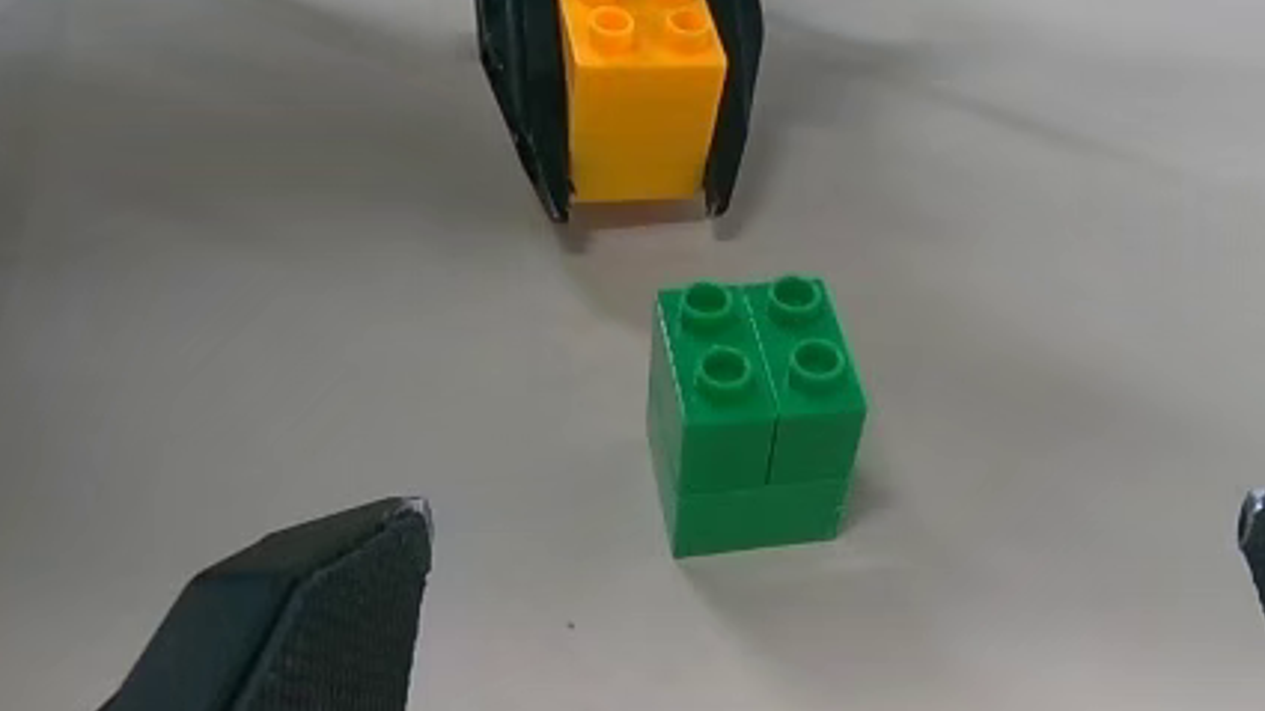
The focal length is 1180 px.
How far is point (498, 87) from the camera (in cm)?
23.3
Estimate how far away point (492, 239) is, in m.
0.243
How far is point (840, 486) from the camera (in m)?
0.191
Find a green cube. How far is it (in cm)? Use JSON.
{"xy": [811, 361], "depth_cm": 18.3}
